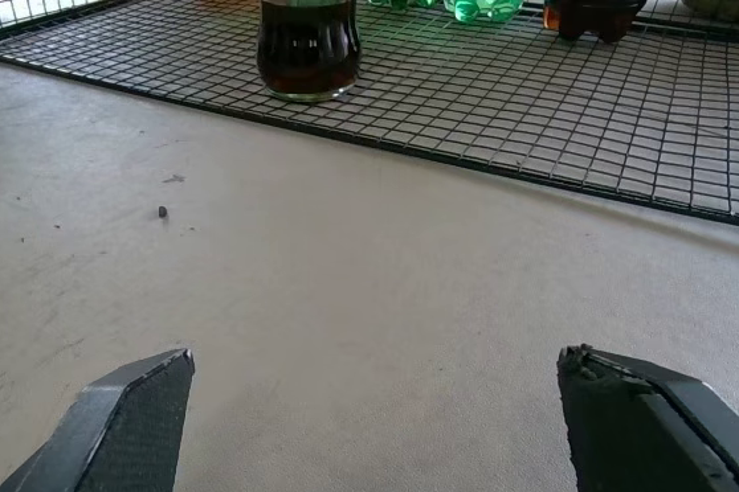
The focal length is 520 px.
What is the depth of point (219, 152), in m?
0.251
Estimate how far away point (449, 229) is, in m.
0.199
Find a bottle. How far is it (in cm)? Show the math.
Location: (309, 42)
Opposite edges: (258, 50), (359, 50)
Apparent size = 359 - 258 = 101 px
Real size ~ 5.3 cm
Distance from the camera = focal length * real size / apparent size = 520 * 5.3 / 101 = 27.3 cm
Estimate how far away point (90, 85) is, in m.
0.320
